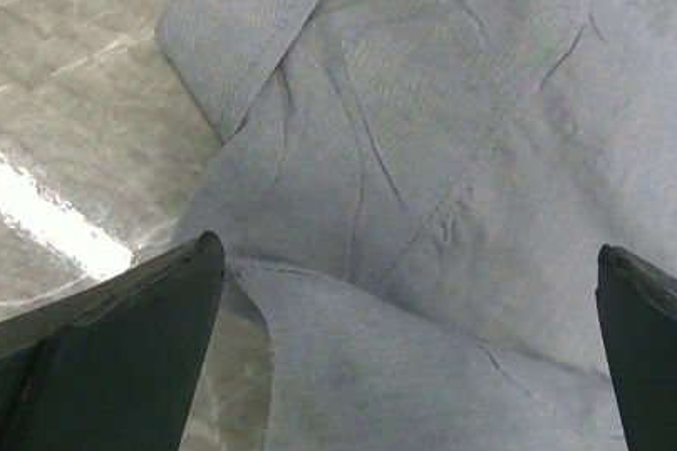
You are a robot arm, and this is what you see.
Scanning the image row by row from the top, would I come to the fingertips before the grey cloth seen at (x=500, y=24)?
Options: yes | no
no
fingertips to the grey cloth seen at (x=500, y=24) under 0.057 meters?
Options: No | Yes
No
